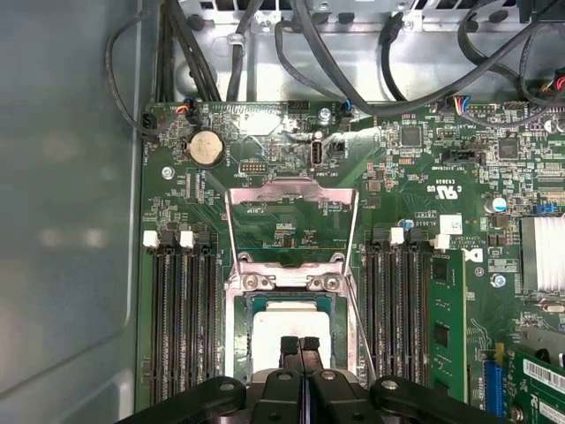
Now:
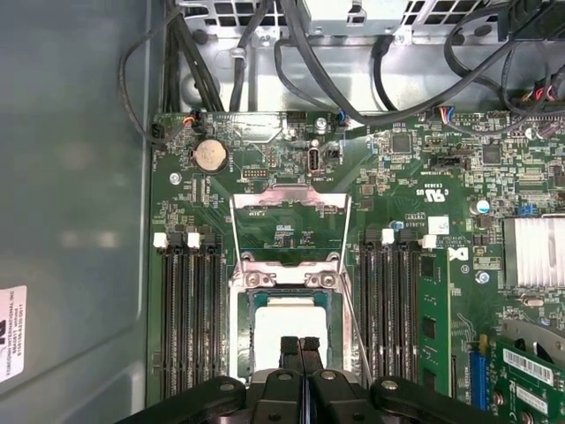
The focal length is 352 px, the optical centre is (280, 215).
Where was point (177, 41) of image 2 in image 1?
[171, 26]
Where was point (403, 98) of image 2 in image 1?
[412, 88]
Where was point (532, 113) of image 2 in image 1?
[554, 104]
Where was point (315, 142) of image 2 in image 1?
[318, 134]
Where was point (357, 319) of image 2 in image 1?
[362, 325]
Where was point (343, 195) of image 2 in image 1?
[350, 190]
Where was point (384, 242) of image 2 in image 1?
[393, 242]
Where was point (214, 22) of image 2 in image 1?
[211, 5]
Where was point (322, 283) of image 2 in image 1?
[325, 287]
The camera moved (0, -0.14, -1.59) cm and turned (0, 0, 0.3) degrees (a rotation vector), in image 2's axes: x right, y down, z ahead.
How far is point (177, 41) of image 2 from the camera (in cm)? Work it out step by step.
Same point in image 1: (171, 26)
Lens distortion: small
Corrected for the turn = (171, 26) rotated by (0, 0, -0.3) degrees = (170, 27)
Shift in y = 27 - 41 = -14 px
Pixels from centre = 27 - 215 = -188 px
Depth = (focal length * move down - pixels from centre * move ahead) / shift = (352 * (-0.14) - (-188) * (-1.59)) / (-14) = (-49.28 - 298.92) / (-14) = -348.2 / (-14) = 24.9 cm
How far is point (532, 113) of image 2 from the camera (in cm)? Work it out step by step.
Same point in image 1: (554, 104)
Lens distortion: small
Corrected for the turn = (554, 104) rotated by (0, 0, -0.3) degrees = (553, 103)
Shift in x = 553 - 532 = 21 px
Pixels from centre = 553 - 280 = 273 px
Depth = (focal length * move right - pixels from centre * move ahead) / shift = (352 * 0 - 273 * (-1.59)) / 21 = (0 - (-434.07)) / 21 = 434.07 / 21 = 20.7 cm
